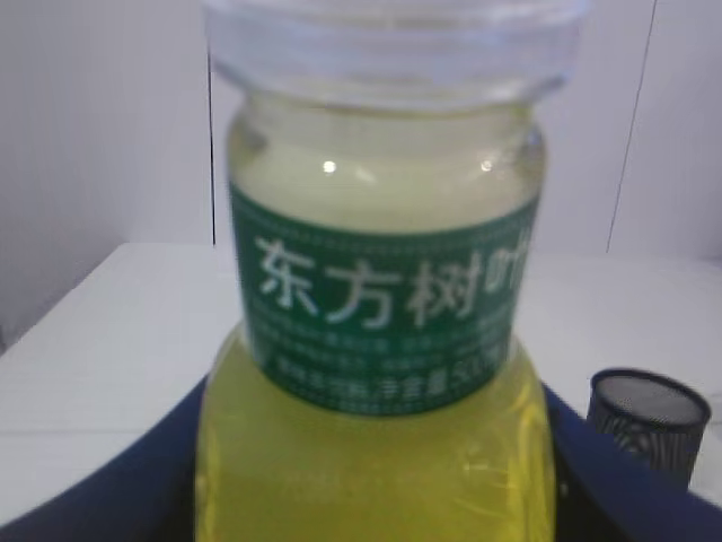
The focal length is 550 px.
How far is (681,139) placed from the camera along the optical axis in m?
1.095

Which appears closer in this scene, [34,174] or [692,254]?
[34,174]

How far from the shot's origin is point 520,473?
9.1 cm

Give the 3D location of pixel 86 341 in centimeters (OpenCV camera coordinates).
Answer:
(-35.9, 11.6, 72.9)

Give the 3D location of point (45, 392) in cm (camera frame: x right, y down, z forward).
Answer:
(-34.4, 15.2, 60.8)

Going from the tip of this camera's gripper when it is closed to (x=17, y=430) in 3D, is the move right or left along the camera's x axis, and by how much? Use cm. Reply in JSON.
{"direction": "left", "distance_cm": 33.5}

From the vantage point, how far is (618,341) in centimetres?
83.1

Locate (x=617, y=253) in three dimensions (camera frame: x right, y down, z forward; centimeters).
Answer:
(52.8, 0.2, 115.5)

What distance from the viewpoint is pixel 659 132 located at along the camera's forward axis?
3.560 ft

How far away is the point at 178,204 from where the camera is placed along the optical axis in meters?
1.008

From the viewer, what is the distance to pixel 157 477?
76 millimetres

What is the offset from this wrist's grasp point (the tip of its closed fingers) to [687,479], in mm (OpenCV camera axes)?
(239, 137, 295)

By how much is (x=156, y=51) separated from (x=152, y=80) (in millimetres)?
47

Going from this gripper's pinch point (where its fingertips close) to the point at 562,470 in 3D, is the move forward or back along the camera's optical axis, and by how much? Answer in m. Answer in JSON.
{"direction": "back", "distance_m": 0.044}

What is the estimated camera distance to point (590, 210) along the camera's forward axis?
44.29 inches

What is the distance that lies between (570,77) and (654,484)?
3.295 feet

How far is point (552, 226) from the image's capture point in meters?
1.129

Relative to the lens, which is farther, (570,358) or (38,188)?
(38,188)

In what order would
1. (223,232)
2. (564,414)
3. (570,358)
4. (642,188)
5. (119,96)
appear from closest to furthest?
1. (564,414)
2. (570,358)
3. (119,96)
4. (223,232)
5. (642,188)

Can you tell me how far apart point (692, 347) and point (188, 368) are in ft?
2.341

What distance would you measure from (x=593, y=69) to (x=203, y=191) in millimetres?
748

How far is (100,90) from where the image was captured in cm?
93.4

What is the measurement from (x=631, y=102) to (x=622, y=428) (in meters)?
0.829

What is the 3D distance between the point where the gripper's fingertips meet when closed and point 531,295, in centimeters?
93.8

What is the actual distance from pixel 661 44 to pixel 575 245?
0.400 meters

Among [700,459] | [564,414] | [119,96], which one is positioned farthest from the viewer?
[119,96]

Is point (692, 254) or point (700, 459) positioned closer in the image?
point (700, 459)
